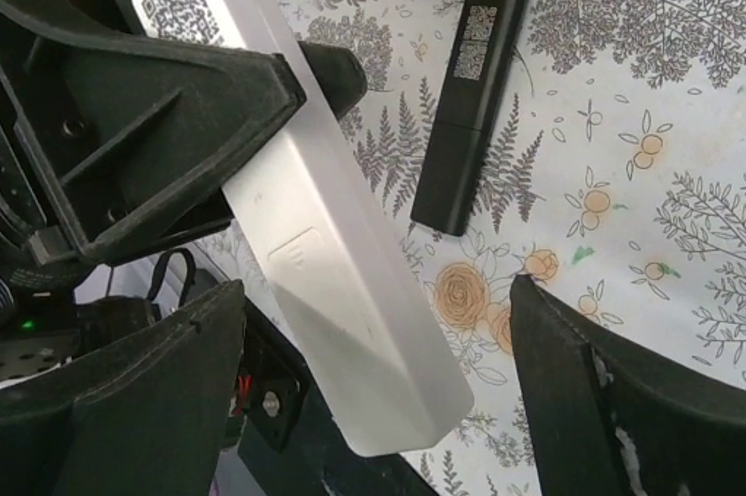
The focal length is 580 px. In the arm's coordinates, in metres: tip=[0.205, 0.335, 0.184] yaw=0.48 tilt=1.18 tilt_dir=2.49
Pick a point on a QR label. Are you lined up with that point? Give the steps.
QR label: at (175, 8)
Spot straight below the gripper: (377, 295)
Error right in the picture ≈ -0.033 m
Error up in the picture ≈ 0.076 m
Picture right, in the arm's axes = (cos(yaw), sin(yaw)) = (cos(0.48), sin(0.48)) = (0.887, 0.462)
Picture up, in the arm's axes = (-sin(yaw), cos(yaw)) = (-0.462, 0.887)
Move = error right × picture right + error up × picture up = -0.033 × (0.887, 0.462) + 0.076 × (-0.462, 0.887) = (-0.064, 0.052) m
Goal = tip + move = (0.205, 0.335) + (-0.064, 0.052) = (0.141, 0.387) m
Length of the move = √((-0.064)² + 0.052²) = 0.082 m
Lined up (within 0.02 m)? 0.082 ≥ 0.02, so no
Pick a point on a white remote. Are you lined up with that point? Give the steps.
White remote: at (371, 340)
Spot straight below the gripper: (377, 295)
Error right in the picture ≈ 0.001 m
Error up in the picture ≈ -0.012 m
Picture right, in the arm's axes = (cos(yaw), sin(yaw)) = (cos(0.48), sin(0.48)) = (0.887, 0.462)
Picture up, in the arm's axes = (-sin(yaw), cos(yaw)) = (-0.462, 0.887)
Move = error right × picture right + error up × picture up = 0.001 × (0.887, 0.462) + (-0.012) × (-0.462, 0.887) = (0.006, -0.010) m
Goal = tip + move = (0.205, 0.335) + (0.006, -0.010) = (0.211, 0.325) m
Length of the move = √(0.006² + (-0.010)²) = 0.012 m
Lined up (within 0.02 m)? 0.012 < 0.02, so yes
